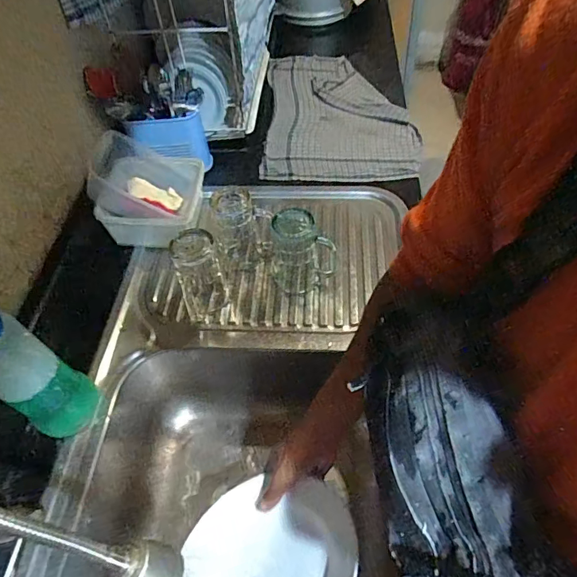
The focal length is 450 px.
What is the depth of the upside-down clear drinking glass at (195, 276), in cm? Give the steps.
Endpoints: (186, 230), (215, 323)
True size ≈ 14.8 cm
Apparent size = √((215 − 186)² + (323 − 230)²) = 97 px
Distance = focal length × true size / apparent size = 450 × 14.8 / 97 = 68.7 cm
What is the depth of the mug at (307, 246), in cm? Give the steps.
Endpoints: (300, 208), (300, 296)
True size ≈ 13.8 cm
Apparent size = 296 − 208 = 88 px
Distance = focal length × true size / apparent size = 450 × 13.8 / 88 = 70.6 cm
